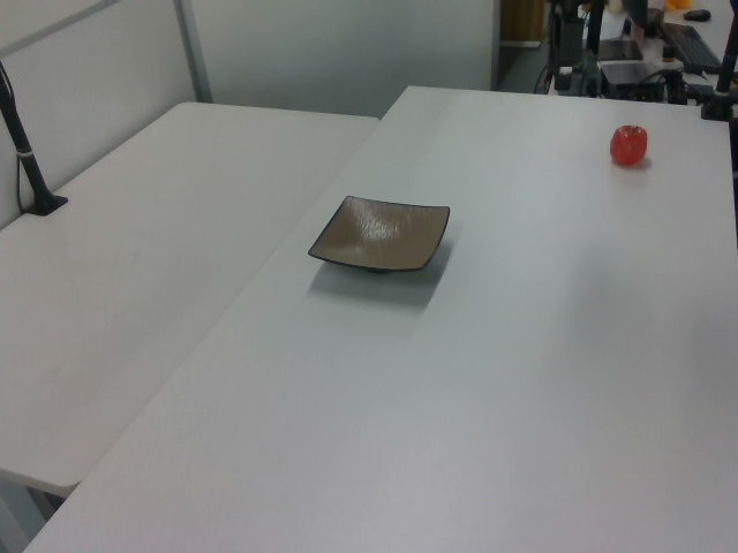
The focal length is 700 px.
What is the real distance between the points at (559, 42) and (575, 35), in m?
0.04
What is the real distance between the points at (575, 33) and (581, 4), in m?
0.05
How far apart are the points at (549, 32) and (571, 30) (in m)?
0.10
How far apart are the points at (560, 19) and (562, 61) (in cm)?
6.5
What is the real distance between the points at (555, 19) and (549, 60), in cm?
9.8
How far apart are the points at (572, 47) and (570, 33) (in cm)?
3.7
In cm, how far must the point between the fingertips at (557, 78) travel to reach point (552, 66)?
4.4
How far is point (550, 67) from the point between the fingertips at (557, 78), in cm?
4.4
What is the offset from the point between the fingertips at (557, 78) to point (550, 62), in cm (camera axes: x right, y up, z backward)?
-0.3, 3.4, -3.0
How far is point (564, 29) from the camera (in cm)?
95.7
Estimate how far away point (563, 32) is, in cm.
96.1
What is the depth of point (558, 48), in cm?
99.5
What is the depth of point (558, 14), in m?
1.01
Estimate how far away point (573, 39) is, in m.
0.96
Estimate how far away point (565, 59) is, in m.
0.97
